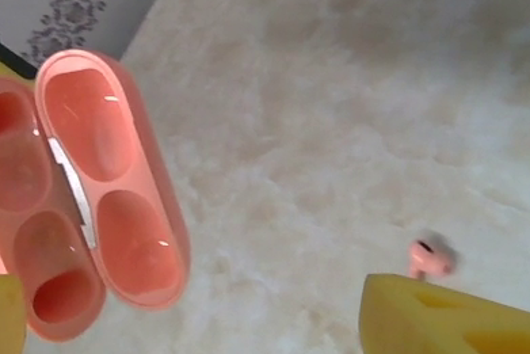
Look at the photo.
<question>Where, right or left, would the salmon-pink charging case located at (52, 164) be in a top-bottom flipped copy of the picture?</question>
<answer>left</answer>
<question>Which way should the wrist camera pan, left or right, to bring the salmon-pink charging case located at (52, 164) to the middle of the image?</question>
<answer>left</answer>
